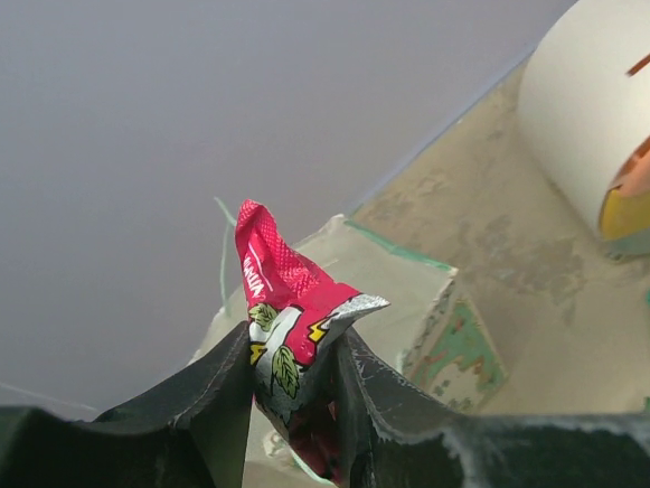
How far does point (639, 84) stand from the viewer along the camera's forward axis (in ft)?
1.174

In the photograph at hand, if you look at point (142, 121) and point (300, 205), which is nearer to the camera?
point (142, 121)

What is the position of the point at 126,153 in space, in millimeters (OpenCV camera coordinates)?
(-224, -102, 489)

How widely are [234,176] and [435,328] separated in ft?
1.209

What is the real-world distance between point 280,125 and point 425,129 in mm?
267

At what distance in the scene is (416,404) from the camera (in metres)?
0.078

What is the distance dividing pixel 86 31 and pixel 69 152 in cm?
12.2

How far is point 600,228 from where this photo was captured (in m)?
0.430

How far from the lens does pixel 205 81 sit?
19.40 inches

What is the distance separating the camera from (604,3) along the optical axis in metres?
0.402

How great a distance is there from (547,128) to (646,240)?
156 mm

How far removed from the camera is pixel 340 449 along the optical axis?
0.123 m

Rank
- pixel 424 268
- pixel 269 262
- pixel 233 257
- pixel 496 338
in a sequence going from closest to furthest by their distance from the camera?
pixel 269 262 < pixel 424 268 < pixel 496 338 < pixel 233 257

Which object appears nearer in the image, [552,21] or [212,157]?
[212,157]

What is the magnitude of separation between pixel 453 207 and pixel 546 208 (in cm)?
12.3

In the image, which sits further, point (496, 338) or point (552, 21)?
point (552, 21)

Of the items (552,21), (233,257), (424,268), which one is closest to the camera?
(424,268)

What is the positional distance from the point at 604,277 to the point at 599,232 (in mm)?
108

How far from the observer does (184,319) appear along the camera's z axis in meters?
0.666

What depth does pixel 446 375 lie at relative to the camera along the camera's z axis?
354 millimetres

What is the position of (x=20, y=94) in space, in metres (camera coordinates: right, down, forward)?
(-0.290, -0.142, 0.409)

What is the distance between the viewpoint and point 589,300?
1.669 feet

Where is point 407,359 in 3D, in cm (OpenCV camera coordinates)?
(5.6, 7.8, 29.1)
